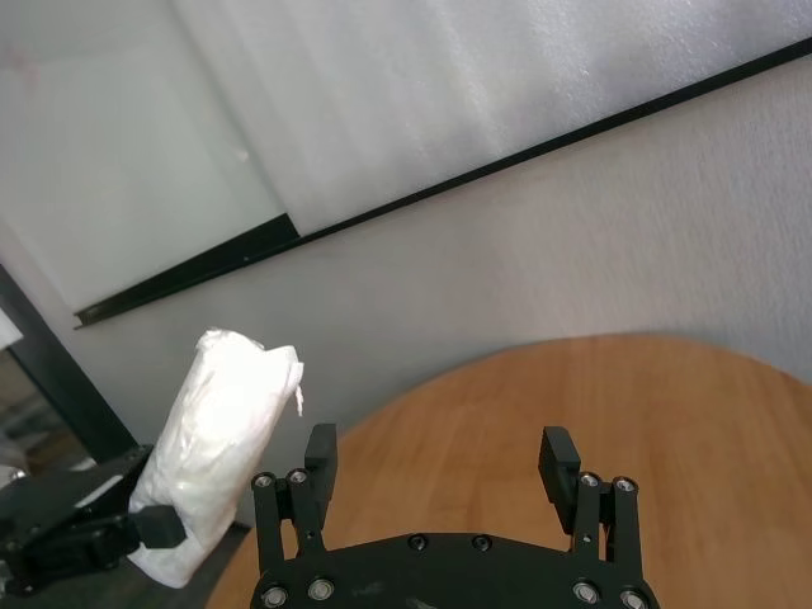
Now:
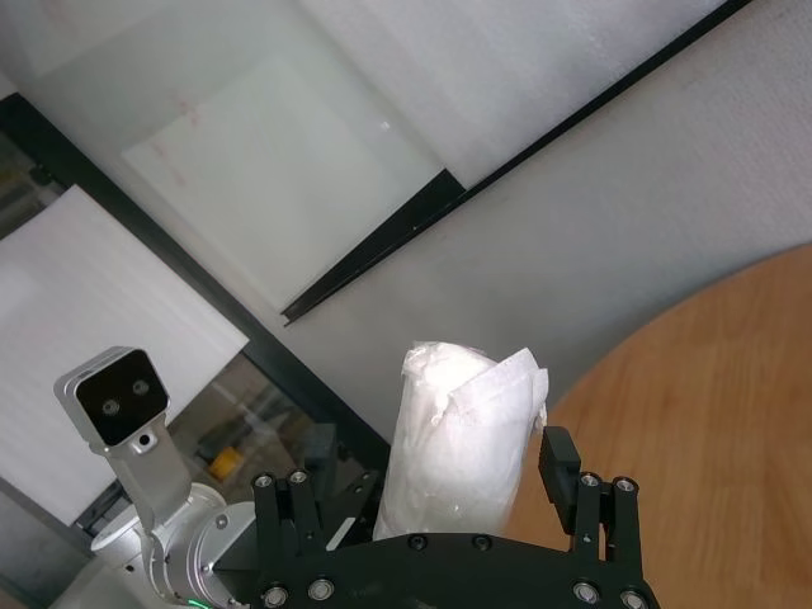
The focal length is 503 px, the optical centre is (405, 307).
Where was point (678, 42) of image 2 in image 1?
[476, 172]
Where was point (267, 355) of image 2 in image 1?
[41, 358]
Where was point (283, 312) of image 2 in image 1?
[78, 313]
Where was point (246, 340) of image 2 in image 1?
[19, 336]
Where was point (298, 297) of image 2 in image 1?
[102, 300]
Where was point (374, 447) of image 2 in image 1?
hidden
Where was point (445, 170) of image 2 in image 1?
[286, 214]
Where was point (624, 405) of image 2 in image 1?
[389, 446]
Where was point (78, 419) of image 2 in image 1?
out of view
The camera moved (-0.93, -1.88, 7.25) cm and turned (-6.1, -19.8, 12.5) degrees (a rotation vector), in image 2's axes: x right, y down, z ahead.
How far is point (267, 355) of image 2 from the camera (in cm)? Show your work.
Same point in image 1: (41, 358)
Lens distortion: small
Corrected for the turn = (41, 358) rotated by (6.1, 19.8, -12.5) degrees = (271, 348)
Parallax in y = 348 - 355 = -7 px, too small to triangulate
Depth: about 221.5 cm
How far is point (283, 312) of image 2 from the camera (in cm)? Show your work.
Same point in image 1: (78, 313)
Lens distortion: small
Corrected for the turn = (78, 313) rotated by (6.1, 19.8, -12.5) degrees = (288, 306)
Parallax in y = 306 - 312 = -6 px, too small to triangulate
Depth: about 188.3 cm
